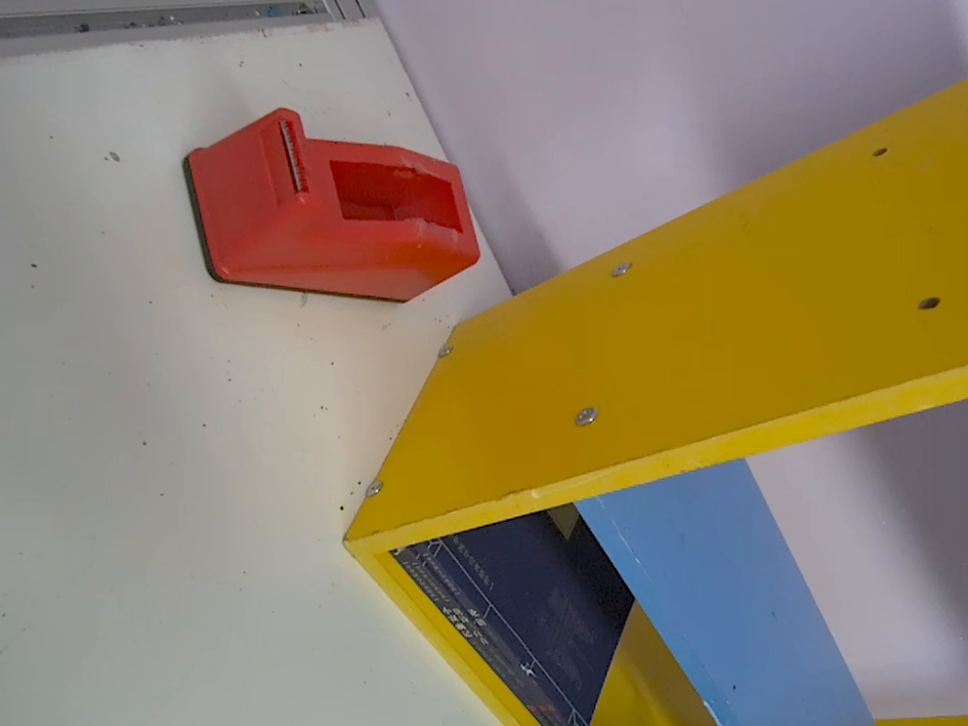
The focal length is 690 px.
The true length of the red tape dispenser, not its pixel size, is 16 centimetres.
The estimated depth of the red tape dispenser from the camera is 32 centimetres.
